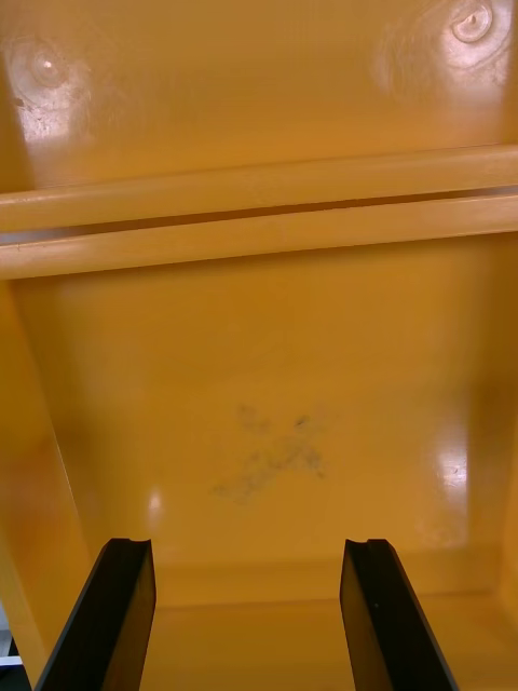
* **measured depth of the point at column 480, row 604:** 309 millimetres
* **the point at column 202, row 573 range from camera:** 315 millimetres
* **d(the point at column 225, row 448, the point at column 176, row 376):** 59 millimetres
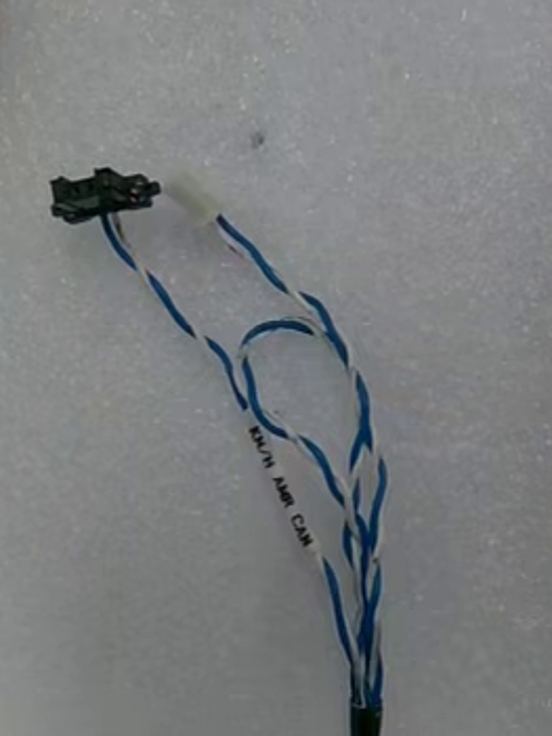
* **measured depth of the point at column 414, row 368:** 123 millimetres
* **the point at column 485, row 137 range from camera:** 122 millimetres
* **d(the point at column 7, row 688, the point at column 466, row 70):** 117 millimetres
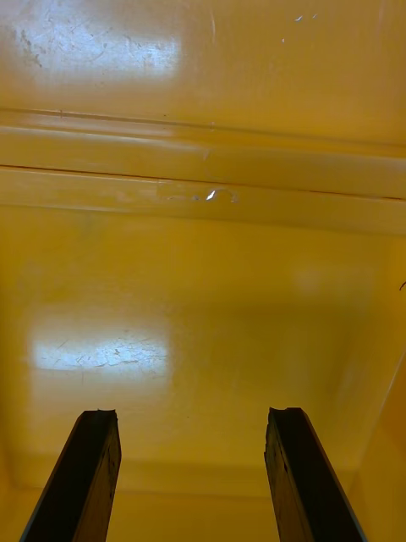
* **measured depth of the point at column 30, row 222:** 198 millimetres
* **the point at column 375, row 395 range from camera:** 252 millimetres
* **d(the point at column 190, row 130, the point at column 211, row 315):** 116 millimetres
